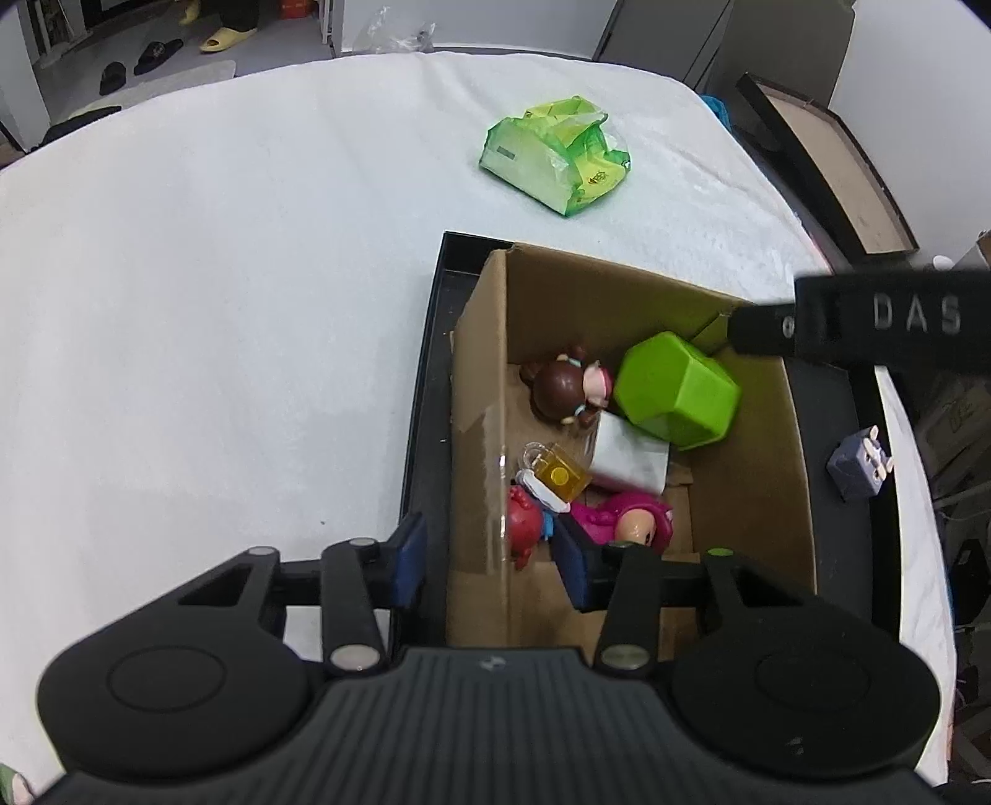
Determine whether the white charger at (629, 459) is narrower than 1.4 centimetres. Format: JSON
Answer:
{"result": false}
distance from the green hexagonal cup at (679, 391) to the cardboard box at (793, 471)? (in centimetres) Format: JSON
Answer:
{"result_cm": 7.2}
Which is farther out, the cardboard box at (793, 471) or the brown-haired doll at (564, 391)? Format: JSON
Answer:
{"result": "brown-haired doll"}
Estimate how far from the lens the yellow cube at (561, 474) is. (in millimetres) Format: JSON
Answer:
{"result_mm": 225}
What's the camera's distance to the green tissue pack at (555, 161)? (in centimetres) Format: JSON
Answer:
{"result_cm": 31.8}
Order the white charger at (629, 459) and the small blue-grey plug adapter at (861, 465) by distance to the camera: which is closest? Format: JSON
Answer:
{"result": "white charger"}
